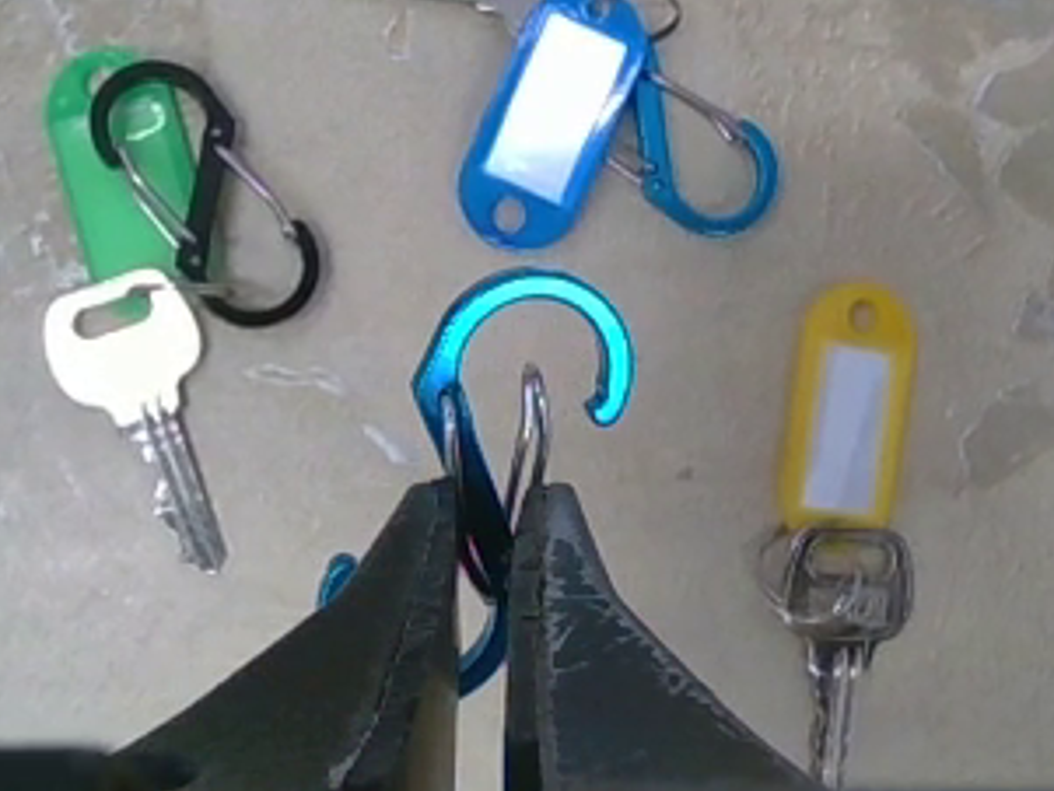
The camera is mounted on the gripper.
To centre the green-tagged key near (120, 239) in the photo, should the camera be panned left or right?
Answer:
Left.
If the yellow-tagged key near (845, 407) were pushed to the right in the image, would it end up nearer the photo's centre?
Answer:
No.
To bring the blue carabiner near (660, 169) into the middle of the view after focusing on the yellow-tagged key near (845, 407), should I tell the operator to pan right or left?
Answer:
Left.
One person says the green-tagged key near (120, 239) is left of the blue-tagged key near (579, 50) in the camera view; another says right. Which word did the mistaken person use: left or right?
Answer:
Right.
Trimming the picture strip by strip from its top, does the yellow-tagged key near (845, 407) survive longer than the blue-tagged key near (579, 50)?
Answer:
Yes.
